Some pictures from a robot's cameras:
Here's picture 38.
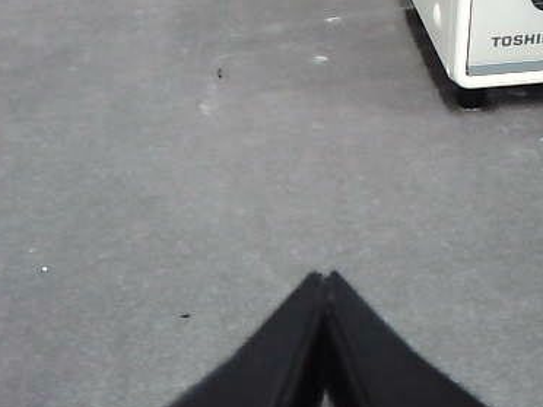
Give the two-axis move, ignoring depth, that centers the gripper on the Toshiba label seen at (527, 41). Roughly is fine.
Right by 12 centimeters and up by 0 centimeters.

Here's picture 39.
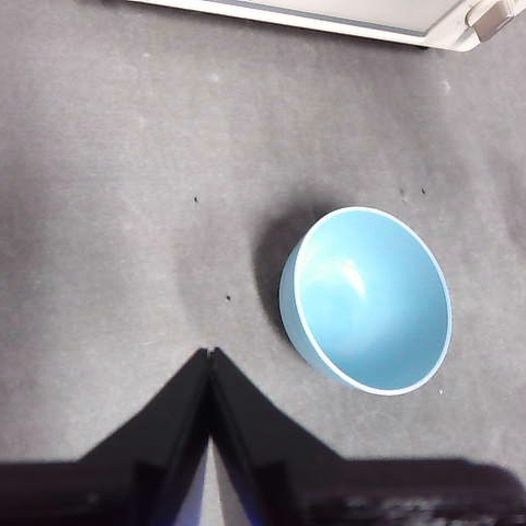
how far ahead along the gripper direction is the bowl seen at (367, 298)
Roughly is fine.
23 centimeters.

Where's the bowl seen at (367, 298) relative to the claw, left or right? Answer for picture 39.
Right.

